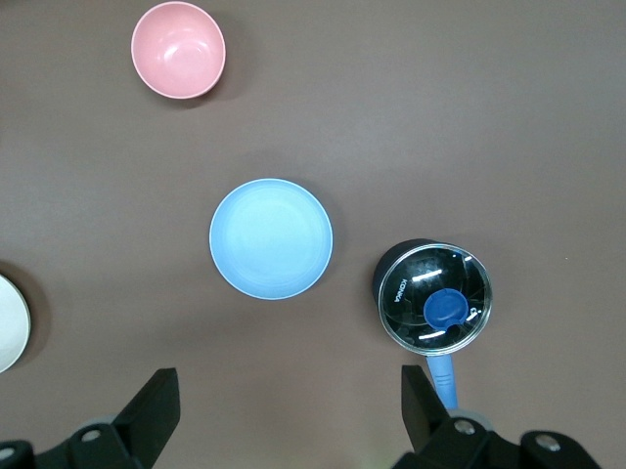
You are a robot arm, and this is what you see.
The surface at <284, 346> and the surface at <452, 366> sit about 11.0 in from each other.
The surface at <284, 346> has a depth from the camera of 25.6 in.
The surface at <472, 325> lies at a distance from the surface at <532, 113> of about 14.0 in.
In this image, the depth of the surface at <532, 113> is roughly 23.9 in.
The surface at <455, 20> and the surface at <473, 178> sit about 9.8 in from each other.
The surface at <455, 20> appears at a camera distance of 23.2 in.
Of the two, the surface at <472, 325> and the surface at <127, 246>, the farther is the surface at <127, 246>.
